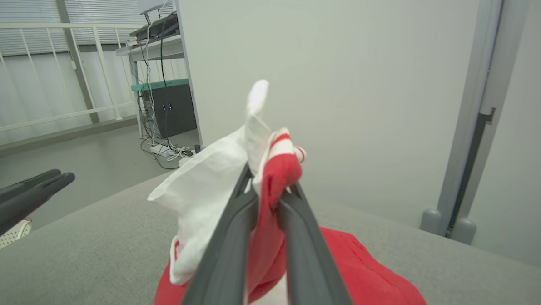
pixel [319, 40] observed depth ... 23 inches
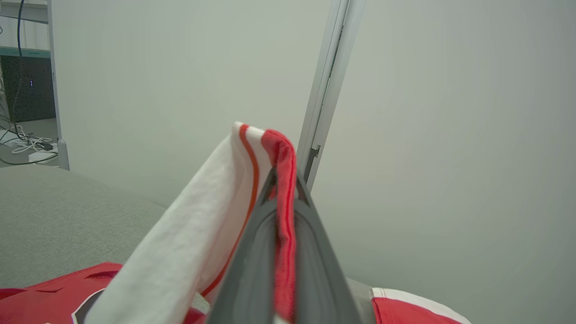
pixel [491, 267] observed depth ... 20 inches
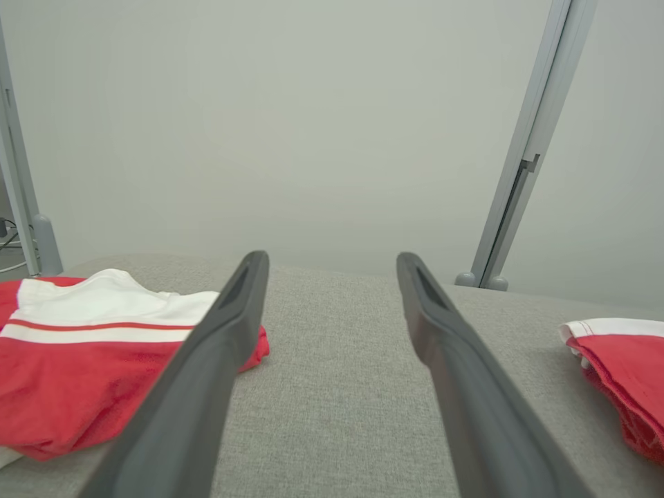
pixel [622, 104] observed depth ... 21 inches
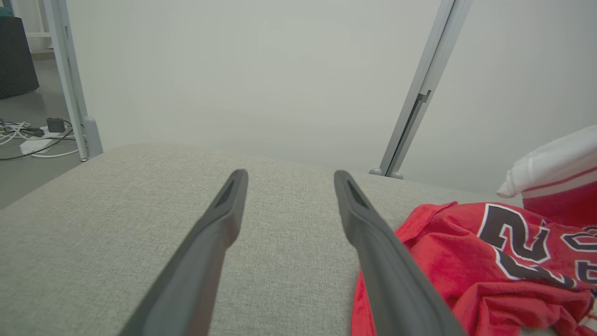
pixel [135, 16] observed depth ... 23 inches
